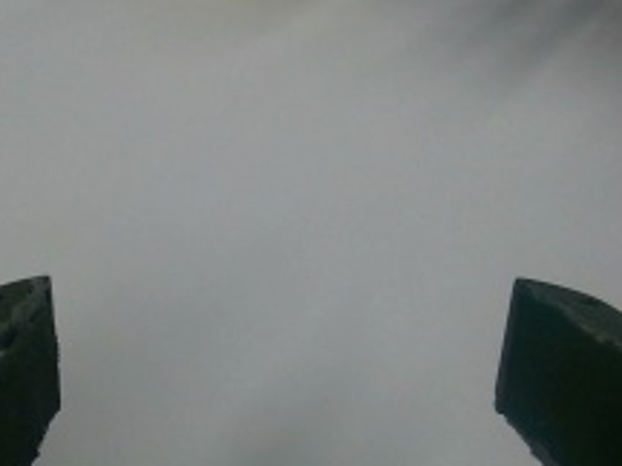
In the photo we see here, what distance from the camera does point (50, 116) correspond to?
254 mm

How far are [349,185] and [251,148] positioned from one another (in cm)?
4.4

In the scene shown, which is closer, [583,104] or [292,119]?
[292,119]

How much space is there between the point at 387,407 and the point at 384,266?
0.187 ft

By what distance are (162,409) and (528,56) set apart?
27.2 cm

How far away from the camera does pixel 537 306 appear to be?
0.09 meters

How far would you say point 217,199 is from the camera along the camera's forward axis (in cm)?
24.2

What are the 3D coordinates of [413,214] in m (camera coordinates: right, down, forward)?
(0.040, -0.007, 0.258)

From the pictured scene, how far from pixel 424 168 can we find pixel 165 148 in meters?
0.11

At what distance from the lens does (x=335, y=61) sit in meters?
0.32

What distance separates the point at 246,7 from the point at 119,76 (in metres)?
0.09

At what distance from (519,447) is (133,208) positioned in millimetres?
155

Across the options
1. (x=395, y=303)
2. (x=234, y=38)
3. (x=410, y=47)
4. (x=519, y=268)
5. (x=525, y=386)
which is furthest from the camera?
(x=410, y=47)

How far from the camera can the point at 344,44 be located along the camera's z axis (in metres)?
0.33

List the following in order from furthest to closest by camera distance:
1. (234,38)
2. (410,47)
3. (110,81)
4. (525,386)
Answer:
(410,47) > (234,38) > (110,81) > (525,386)

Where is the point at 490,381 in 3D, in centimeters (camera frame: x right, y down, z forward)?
(5.9, 5.0, 21.5)

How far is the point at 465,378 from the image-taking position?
0.21 m

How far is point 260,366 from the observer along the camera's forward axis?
199 mm

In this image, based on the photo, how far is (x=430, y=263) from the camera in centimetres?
24.3

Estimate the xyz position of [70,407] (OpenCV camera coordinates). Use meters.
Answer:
(-0.072, 0.052, 0.176)

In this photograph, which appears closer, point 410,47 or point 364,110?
point 364,110

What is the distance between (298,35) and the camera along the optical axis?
1.065ft

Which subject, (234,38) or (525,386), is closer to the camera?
(525,386)
